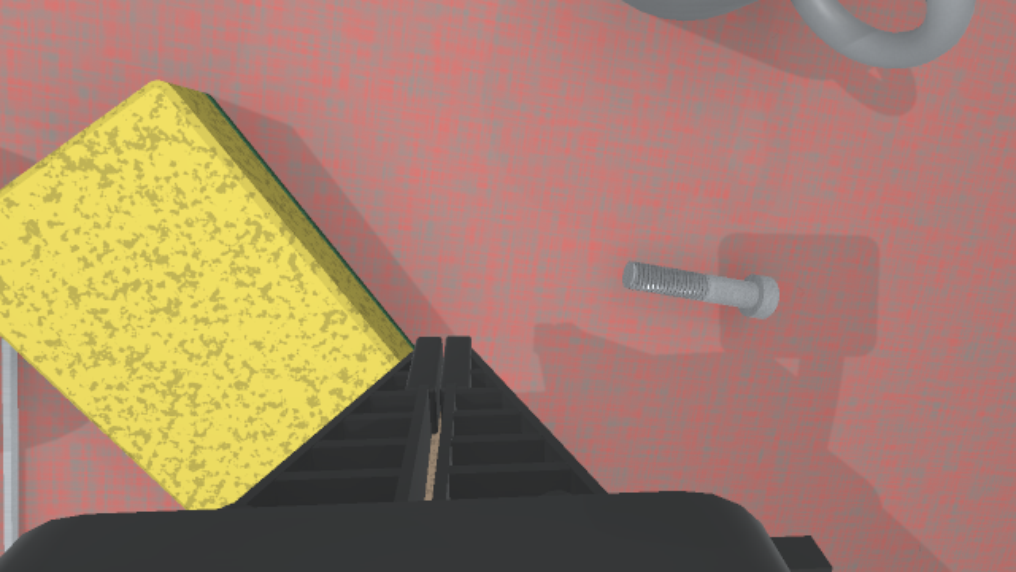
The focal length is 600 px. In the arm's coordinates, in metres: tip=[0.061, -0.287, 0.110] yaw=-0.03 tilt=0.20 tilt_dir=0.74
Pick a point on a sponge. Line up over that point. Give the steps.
Sponge: pixel (184, 296)
Where the gripper would land: (429, 291)
Error right in the image ≈ -0.064 m
Error up in the image ≈ 0.012 m
Image right, in the arm's axes = (cos(yaw), sin(yaw)) = (cos(-0.03), sin(-0.03)) = (1.000, -0.030)
Image up, in the arm's axes = (-sin(yaw), cos(yaw)) = (0.030, 1.000)
Move = error right * image right + error up * image up = -0.064 * (1.000, -0.030) + 0.012 * (0.030, 1.000) = (-0.064, 0.014) m
New position = tip + move = (0.061, -0.287) + (-0.064, 0.014) = (-0.003, -0.273) m
Length of the move = sqrt((-0.064)^2 + 0.014^2) = 0.066 m
Lined up already (within 0.02 m)? 0.066 >= 0.02, so no
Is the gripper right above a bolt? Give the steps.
Bolt: pixel (705, 288)
Where the gripper would land: (429, 291)
Error right in the image ≈ 0.094 m
Error up in the image ≈ -0.002 m
Image right, in the arm's axes = (cos(yaw), sin(yaw)) = (cos(-0.03), sin(-0.03)) = (1.000, -0.030)
Image up, in the arm's axes = (-sin(yaw), cos(yaw)) = (0.030, 1.000)
Move = error right * image right + error up * image up = 0.094 * (1.000, -0.030) + (-0.002) * (0.030, 1.000) = (0.094, -0.005) m
New position = tip + move = (0.061, -0.287) + (0.094, -0.005) = (0.155, -0.292) m
Length of the move = sqrt(0.094^2 + (-0.005)^2) = 0.094 m
Lined up (within 0.02 m)? 0.094 >= 0.02, so no
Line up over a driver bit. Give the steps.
Driver bit: pixel (10, 444)
Where the gripper would land: (429, 291)
Error right in the image ≈ -0.132 m
Error up in the image ≈ -0.039 m
Image right, in the arm's axes = (cos(yaw), sin(yaw)) = (cos(-0.03), sin(-0.03)) = (1.000, -0.030)
Image up, in the arm's axes = (-sin(yaw), cos(yaw)) = (0.030, 1.000)
Move = error right * image right + error up * image up = -0.132 * (1.000, -0.030) + (-0.039) * (0.030, 1.000) = (-0.133, -0.035) m
New position = tip + move = (0.061, -0.287) + (-0.133, -0.035) = (-0.072, -0.322) m
Length of the move = sqrt((-0.133)^2 + (-0.035)^2) = 0.138 m
Lined up already (within 0.02 m)? 0.138 >= 0.02, so no
